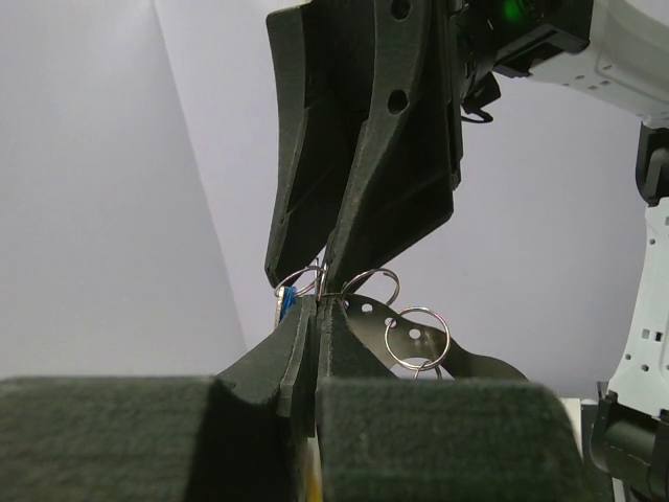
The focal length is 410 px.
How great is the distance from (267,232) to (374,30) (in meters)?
0.775

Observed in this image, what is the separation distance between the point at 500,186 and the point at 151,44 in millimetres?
789

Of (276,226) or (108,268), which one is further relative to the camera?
(108,268)

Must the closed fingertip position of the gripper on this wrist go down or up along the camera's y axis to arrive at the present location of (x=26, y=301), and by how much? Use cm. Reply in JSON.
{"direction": "down", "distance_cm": 5.3}

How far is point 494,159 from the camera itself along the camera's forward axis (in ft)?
2.138

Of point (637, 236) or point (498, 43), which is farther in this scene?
point (637, 236)

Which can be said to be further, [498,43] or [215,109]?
[215,109]

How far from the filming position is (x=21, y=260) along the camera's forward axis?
2.099 feet

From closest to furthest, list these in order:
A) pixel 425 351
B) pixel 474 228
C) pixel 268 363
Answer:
pixel 268 363
pixel 425 351
pixel 474 228

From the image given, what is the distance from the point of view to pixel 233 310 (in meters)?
1.009

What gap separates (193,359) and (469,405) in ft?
3.103

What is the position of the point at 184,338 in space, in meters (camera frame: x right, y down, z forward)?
(-0.331, 0.177, 0.879)

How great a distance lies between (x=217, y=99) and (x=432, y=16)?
32.47 inches

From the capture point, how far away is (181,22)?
0.883 m

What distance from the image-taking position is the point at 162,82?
89.9 centimetres

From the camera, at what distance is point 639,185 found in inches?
15.25

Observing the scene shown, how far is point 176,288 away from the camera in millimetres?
875

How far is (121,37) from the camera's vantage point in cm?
82.6

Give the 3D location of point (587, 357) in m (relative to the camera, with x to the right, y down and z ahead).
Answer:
(0.405, 0.163, 0.657)

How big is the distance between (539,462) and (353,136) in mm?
180

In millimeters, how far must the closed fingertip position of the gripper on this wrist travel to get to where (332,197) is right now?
66

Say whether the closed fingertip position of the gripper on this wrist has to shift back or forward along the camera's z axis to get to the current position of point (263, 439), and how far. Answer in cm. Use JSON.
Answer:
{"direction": "back", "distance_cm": 9.7}

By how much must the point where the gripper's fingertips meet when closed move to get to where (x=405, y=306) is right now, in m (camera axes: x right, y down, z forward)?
(0.136, 0.079, 0.642)

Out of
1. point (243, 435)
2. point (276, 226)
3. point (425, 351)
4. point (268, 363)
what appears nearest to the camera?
point (243, 435)

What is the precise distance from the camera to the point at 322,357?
0.093m

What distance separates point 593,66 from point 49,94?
80.8 centimetres

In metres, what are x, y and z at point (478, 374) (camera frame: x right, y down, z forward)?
(0.053, 0.045, 0.154)
